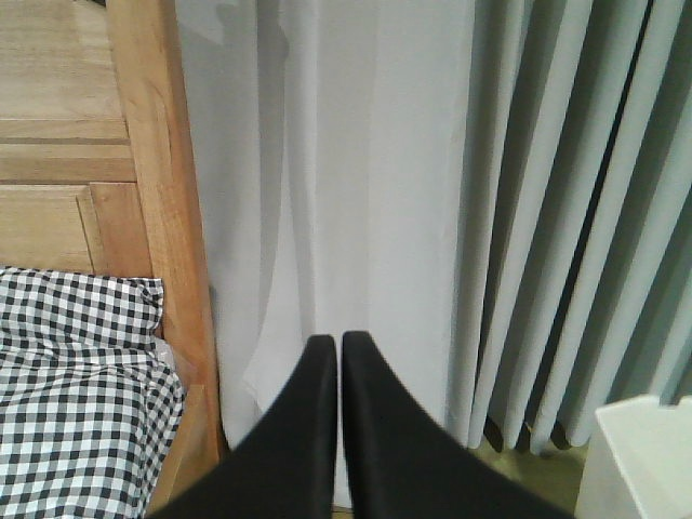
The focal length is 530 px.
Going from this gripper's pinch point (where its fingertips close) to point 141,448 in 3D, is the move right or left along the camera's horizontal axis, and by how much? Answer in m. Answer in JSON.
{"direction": "left", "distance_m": 0.223}

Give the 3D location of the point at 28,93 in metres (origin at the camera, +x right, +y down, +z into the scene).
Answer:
(-0.378, -0.176, 0.665)

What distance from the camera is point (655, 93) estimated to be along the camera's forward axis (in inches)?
33.12

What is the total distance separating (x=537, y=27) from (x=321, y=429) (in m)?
0.883

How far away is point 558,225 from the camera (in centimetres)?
96.3

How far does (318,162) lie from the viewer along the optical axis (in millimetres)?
761

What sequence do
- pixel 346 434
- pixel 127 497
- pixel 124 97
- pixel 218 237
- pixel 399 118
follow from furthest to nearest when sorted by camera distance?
pixel 218 237
pixel 399 118
pixel 124 97
pixel 127 497
pixel 346 434

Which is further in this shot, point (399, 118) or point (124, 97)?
point (399, 118)

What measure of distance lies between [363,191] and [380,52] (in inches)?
8.03

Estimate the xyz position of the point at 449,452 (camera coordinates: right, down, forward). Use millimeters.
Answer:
(16, 29, 74)

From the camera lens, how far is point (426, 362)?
0.922 m

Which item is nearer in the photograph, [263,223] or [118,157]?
[118,157]

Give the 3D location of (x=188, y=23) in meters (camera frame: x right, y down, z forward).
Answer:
(-0.205, -0.298, 0.754)

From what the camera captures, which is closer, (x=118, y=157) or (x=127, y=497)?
(x=127, y=497)

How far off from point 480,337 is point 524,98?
0.471 meters

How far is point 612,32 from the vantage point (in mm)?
813

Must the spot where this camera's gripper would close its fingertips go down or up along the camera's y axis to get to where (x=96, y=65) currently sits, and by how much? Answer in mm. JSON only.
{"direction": "up", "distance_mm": 236}

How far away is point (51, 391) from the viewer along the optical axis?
629 mm

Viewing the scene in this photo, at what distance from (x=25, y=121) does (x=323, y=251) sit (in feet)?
1.414

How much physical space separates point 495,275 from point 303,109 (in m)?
0.506

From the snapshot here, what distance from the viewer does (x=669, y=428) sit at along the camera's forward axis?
2.749ft

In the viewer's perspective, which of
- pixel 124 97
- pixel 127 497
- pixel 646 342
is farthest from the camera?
pixel 646 342

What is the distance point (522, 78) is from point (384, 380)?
884 mm

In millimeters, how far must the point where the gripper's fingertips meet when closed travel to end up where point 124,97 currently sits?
632

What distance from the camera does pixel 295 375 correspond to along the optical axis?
0.097 metres

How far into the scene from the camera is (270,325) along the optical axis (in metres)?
0.908

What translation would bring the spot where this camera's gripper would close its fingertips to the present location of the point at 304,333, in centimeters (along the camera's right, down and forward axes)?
(-5.1, 13.1, 76.8)
